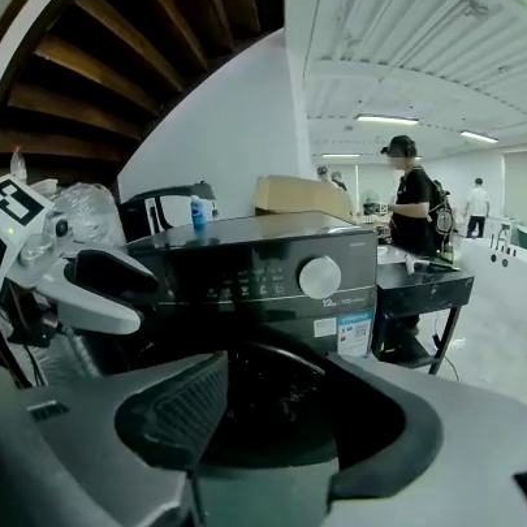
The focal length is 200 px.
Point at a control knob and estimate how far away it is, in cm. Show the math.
Pixel: (319, 276)
Endpoints: (304, 294), (334, 263)
Span in the image = sqrt((334 - 304)**2 + (294 - 263)**2) = 43 px
Physical span ~ 6.4 cm
Depth = focal length * physical span / span in the image = 200 * 6.4 / 43 = 29.8 cm
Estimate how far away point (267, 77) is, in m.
1.34
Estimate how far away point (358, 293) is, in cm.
31.3
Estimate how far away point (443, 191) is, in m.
1.14
